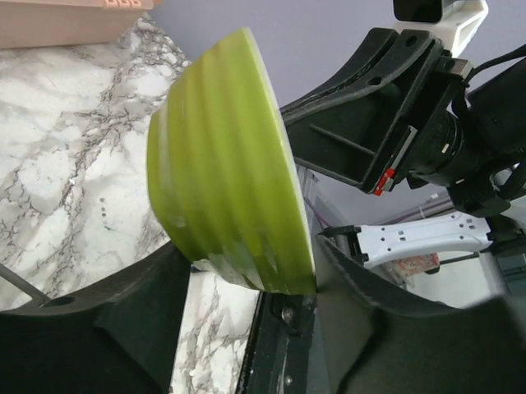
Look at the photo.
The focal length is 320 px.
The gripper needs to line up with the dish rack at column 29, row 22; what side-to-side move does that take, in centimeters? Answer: From here, 24.0 centimetres to the left.
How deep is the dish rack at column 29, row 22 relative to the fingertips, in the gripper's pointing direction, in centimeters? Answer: Around 27.7 centimetres forward.
